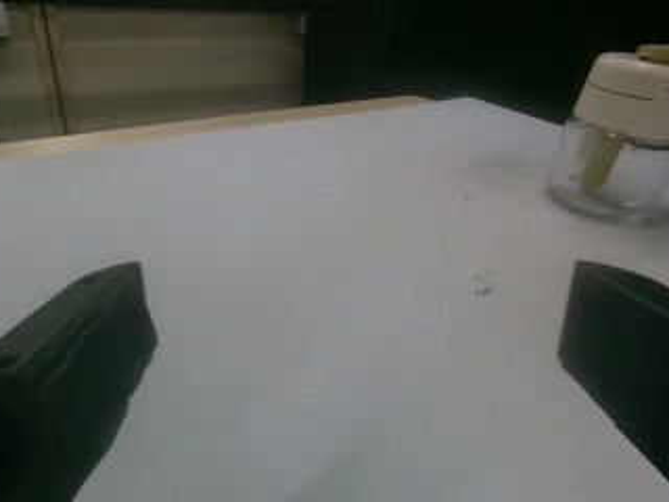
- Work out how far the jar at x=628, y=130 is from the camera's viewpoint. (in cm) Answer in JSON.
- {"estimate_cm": 33.3}
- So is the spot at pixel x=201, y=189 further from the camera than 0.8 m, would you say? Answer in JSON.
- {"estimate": false}
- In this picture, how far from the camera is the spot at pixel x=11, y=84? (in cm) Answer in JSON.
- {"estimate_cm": 115.5}
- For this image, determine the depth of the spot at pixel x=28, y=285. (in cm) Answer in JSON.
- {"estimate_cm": 21.7}
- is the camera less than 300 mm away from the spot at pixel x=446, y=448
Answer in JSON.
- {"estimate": true}
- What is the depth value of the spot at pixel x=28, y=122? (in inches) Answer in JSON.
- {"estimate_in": 48.2}
